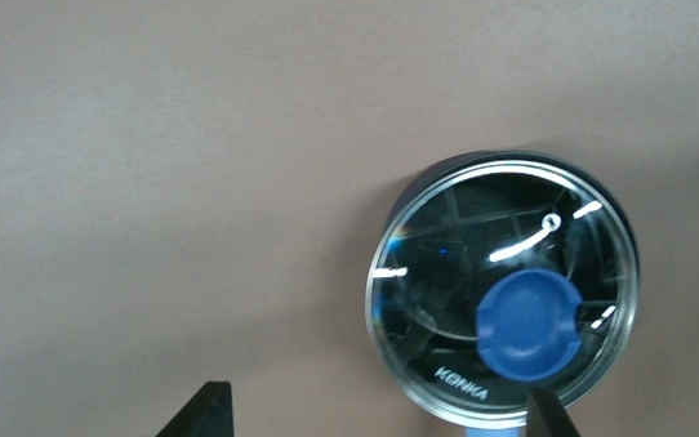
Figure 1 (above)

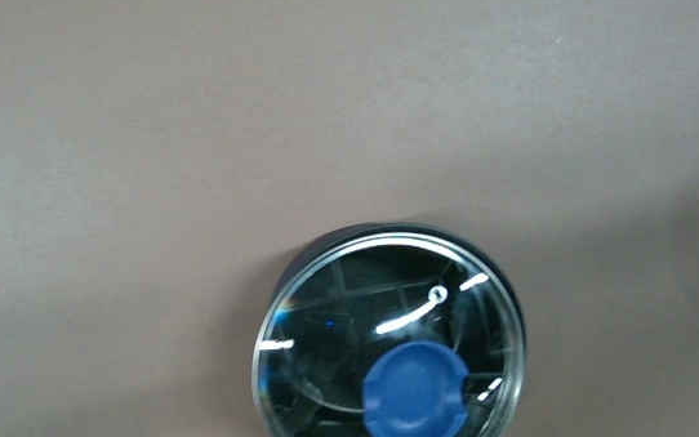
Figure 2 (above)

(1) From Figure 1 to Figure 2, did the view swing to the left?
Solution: no
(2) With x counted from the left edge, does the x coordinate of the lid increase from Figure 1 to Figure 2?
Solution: no
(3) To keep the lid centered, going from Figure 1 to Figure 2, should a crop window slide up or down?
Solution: down
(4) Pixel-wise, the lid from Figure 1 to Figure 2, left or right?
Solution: left
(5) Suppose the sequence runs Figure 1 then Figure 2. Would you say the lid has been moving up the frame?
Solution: no
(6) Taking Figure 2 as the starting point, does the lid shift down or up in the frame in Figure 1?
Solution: up
